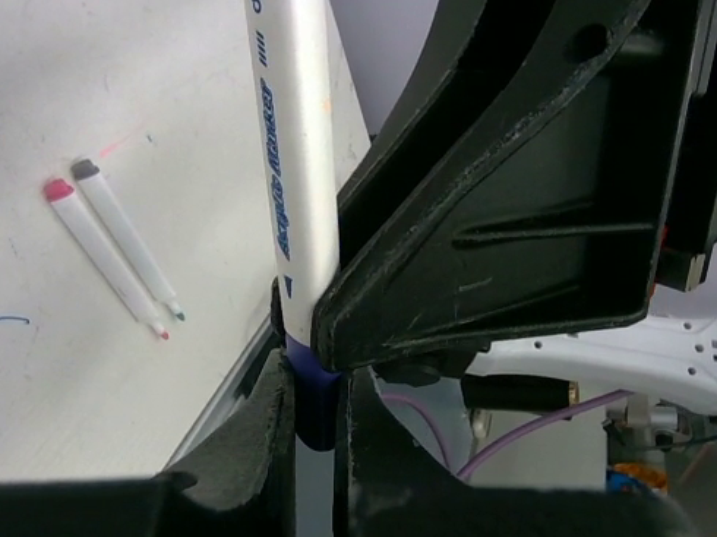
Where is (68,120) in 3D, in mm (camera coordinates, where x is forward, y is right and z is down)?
(291, -148, -75)

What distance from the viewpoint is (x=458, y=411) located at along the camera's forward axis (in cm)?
88.5

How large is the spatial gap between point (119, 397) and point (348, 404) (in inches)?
9.91

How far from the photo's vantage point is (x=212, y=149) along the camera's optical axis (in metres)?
0.393

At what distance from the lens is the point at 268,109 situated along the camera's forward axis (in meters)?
0.096

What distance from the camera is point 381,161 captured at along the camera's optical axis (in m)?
0.127

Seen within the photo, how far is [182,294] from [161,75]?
0.137 m

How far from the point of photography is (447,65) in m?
0.129

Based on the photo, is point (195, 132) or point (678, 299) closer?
point (195, 132)

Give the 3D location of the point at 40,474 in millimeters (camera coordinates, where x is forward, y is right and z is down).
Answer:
(270, -151, 98)

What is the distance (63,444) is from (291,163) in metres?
0.251

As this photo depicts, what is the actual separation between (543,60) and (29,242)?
0.827 feet

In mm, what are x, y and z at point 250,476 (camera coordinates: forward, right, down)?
(75, -14, 27)

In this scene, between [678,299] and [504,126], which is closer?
[504,126]

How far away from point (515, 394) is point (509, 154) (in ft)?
2.687

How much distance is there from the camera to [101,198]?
29.7cm

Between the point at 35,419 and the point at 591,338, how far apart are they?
1.147 ft

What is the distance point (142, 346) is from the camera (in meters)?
0.331

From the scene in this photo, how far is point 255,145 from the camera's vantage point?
0.440 metres

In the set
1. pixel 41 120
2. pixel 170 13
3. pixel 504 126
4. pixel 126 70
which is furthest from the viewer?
pixel 170 13

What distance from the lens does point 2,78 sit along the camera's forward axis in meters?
0.260

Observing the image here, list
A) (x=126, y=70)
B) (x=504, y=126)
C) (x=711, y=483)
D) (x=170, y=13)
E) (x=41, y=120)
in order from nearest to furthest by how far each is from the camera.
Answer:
(x=504, y=126)
(x=41, y=120)
(x=126, y=70)
(x=170, y=13)
(x=711, y=483)

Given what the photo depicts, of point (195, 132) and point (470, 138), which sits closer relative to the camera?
point (470, 138)
